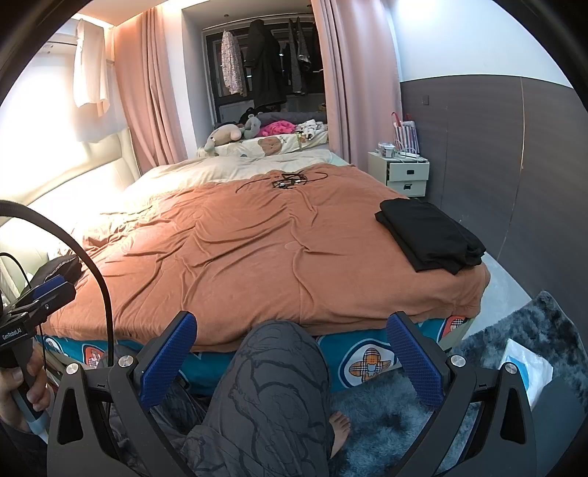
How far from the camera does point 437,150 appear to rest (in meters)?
1.403

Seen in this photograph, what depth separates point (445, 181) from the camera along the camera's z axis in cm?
143.1

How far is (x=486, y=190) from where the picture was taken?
1.055m

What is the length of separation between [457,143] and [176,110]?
194.5 centimetres

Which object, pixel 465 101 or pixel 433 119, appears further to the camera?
pixel 433 119

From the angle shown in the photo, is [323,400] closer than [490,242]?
Yes

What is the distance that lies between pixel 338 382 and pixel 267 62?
187.2 cm

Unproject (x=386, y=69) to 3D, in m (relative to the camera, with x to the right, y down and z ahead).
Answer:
(0.571, -1.126, 1.002)

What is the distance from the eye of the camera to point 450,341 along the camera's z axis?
19.26 inches

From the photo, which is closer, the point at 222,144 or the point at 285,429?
the point at 285,429

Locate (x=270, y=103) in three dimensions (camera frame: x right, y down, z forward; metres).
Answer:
(-0.163, -1.109, 1.452)

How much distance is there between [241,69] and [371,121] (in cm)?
101.5

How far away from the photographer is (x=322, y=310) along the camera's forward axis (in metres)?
0.380

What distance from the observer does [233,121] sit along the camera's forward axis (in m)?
1.645

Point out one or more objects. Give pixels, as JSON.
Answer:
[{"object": "white nightstand", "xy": [402, 173]}]

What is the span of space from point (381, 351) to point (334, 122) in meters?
1.326

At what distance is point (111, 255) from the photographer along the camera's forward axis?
585 mm

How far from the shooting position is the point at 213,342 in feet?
1.201
